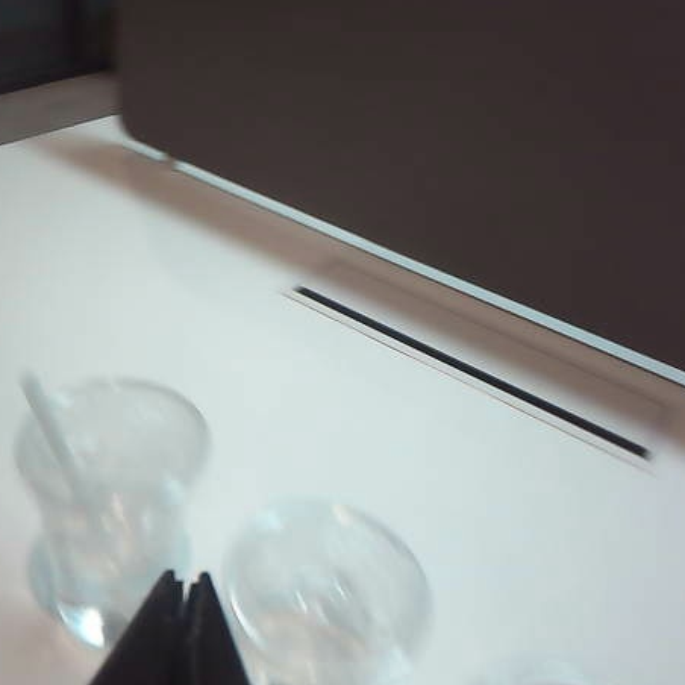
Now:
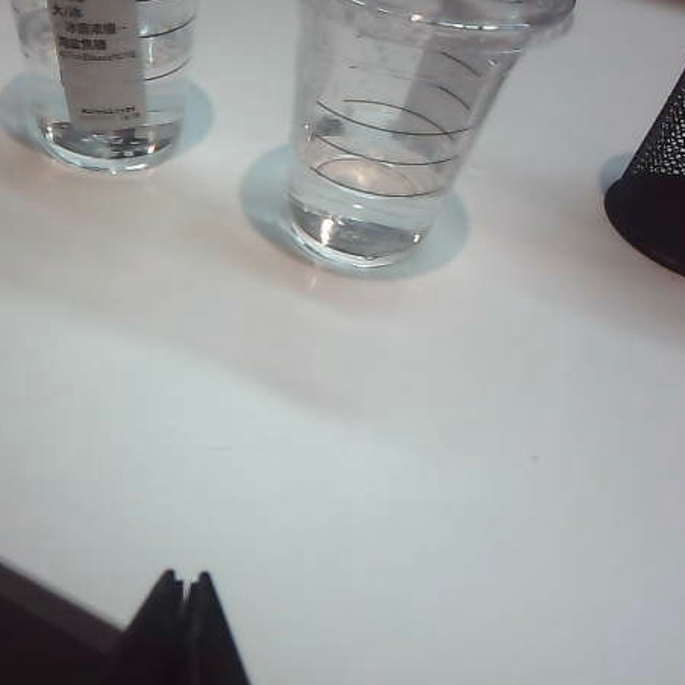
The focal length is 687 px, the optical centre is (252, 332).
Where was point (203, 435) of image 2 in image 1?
out of view
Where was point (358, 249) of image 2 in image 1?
out of view
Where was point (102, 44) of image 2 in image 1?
out of view
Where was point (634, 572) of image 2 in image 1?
out of view
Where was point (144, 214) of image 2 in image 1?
out of view
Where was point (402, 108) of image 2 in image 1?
out of view
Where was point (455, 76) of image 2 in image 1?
out of view
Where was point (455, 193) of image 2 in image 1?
out of view
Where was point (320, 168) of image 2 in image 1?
out of view
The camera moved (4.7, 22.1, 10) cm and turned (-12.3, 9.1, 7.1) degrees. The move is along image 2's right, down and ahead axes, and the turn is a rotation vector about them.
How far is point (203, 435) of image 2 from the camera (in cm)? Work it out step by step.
Match in image 1: out of view, so can't triangulate
Estimated depth ≈ 21.4 cm
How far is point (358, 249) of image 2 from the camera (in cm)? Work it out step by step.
Match in image 1: out of view, so can't triangulate
Estimated depth ≈ 26.6 cm
